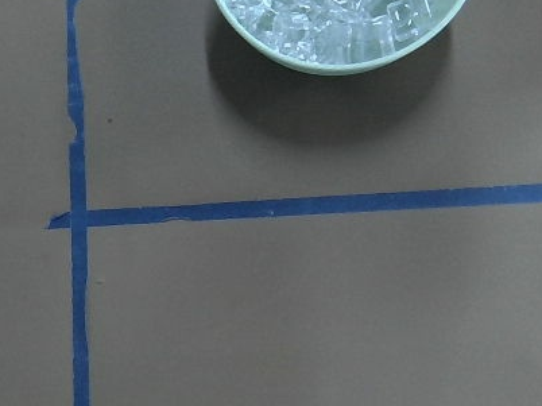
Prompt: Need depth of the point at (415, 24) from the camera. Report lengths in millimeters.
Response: 321 mm

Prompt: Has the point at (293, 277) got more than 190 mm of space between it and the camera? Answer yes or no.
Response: Yes

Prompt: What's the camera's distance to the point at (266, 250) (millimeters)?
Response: 353 mm

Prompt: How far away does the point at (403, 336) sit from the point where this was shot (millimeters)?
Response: 346 mm

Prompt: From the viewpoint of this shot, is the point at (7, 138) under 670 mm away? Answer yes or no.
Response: Yes

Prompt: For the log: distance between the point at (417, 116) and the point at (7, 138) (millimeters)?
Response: 240 mm

